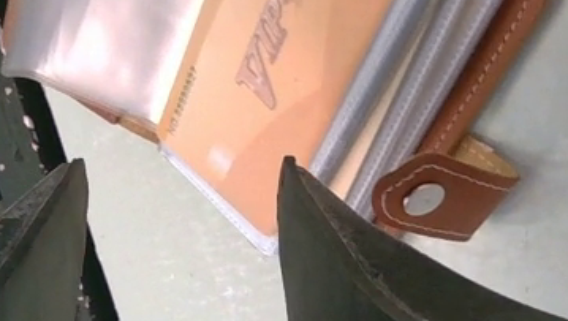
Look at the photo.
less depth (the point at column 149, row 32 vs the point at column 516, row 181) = The point at column 516, row 181.
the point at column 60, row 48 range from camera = 21.2 cm.
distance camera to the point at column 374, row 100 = 17.6 cm.
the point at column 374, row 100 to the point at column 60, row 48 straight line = 10.3 cm.
